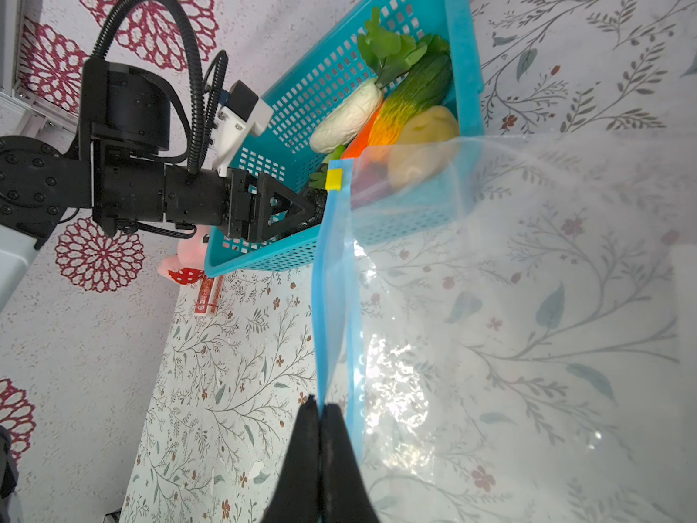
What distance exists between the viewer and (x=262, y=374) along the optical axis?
399 millimetres

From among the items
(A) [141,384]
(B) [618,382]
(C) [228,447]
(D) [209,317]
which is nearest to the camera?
(B) [618,382]

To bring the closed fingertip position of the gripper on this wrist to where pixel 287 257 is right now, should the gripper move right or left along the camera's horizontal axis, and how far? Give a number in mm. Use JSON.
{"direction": "left", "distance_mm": 64}

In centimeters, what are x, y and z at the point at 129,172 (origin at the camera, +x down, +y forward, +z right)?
(-7.3, 23.6, -19.2)

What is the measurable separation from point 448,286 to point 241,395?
32.5cm

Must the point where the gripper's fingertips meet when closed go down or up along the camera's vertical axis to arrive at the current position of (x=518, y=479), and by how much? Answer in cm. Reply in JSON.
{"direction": "down", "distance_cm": 8.7}

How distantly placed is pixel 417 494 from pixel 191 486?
37.0 cm

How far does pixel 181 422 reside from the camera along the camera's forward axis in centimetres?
49.4

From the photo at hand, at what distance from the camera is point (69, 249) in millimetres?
580

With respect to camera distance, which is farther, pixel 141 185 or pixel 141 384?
pixel 141 384

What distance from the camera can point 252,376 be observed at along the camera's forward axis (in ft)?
1.343

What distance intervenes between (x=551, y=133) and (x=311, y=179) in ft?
0.808

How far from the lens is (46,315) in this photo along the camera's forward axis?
21.13 inches

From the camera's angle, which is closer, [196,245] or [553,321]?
[553,321]

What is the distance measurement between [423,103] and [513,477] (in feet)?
1.012

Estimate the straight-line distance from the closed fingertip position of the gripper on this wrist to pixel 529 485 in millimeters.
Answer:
190

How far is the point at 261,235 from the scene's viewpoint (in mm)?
290

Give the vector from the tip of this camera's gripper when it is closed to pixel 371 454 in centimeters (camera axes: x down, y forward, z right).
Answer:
(11.3, 17.3, 2.9)

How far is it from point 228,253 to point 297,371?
17.7cm

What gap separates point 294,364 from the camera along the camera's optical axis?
0.366 metres

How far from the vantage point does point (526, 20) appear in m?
0.310

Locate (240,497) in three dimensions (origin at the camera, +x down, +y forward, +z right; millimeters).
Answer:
(274, 357, -136)

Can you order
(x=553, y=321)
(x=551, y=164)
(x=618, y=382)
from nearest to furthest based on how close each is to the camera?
1. (x=618, y=382)
2. (x=553, y=321)
3. (x=551, y=164)

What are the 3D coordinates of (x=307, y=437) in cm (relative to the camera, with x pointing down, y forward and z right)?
(4.3, 7.7, -1.1)

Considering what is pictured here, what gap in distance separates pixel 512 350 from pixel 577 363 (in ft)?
0.122

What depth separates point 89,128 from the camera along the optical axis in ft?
0.690

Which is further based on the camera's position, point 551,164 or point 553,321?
point 551,164
